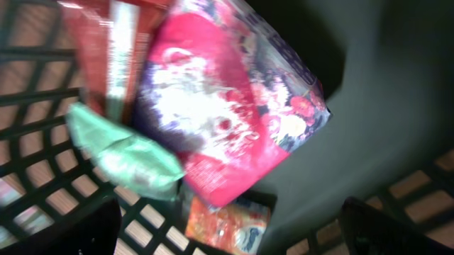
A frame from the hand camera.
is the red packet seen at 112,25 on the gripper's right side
no
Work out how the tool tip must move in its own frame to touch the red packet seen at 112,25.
left 2.5 inches, then up 2.7 inches, then forward 2.7 inches
